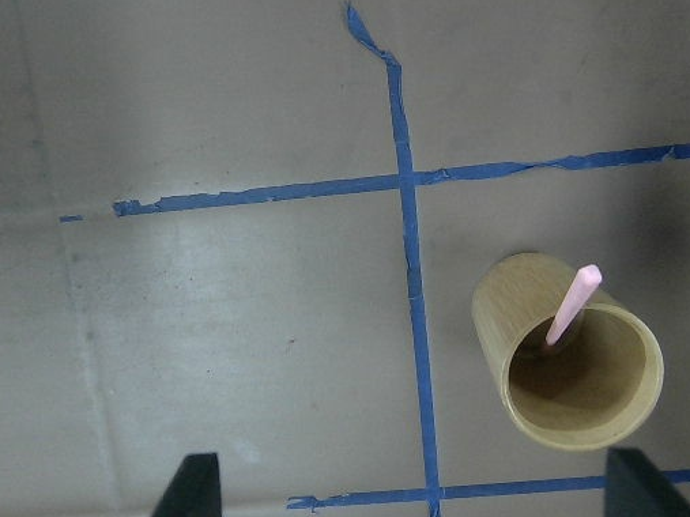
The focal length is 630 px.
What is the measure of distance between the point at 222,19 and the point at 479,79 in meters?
0.177

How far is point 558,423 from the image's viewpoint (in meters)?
0.345

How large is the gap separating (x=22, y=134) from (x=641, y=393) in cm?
43.0

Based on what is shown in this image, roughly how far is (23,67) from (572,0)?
373 millimetres

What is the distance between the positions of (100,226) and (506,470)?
1.142ft

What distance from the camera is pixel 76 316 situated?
47.3 cm

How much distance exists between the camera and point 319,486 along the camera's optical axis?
1.601 ft

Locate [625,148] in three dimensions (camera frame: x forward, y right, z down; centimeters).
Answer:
(41.6, 18.9, -7.4)

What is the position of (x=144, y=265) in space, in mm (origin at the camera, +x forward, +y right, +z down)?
(460, -144, 5)

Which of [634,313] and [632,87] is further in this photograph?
[634,313]

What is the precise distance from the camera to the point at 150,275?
18.17 inches

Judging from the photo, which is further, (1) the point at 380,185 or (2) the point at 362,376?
(2) the point at 362,376

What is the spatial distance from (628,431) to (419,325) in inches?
6.48

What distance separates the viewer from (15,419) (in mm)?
496

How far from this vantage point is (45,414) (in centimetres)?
49.3

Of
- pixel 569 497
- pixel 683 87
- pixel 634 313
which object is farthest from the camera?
pixel 569 497

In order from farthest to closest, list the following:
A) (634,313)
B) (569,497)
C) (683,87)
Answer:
(569,497) > (634,313) > (683,87)

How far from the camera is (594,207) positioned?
0.426 m

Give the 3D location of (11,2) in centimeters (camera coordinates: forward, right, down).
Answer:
(42.7, -22.6, -17.4)

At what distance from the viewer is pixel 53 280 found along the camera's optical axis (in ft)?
1.536

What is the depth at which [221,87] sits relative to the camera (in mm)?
428

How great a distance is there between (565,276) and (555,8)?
0.178 metres

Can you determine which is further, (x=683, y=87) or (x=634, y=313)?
(x=634, y=313)
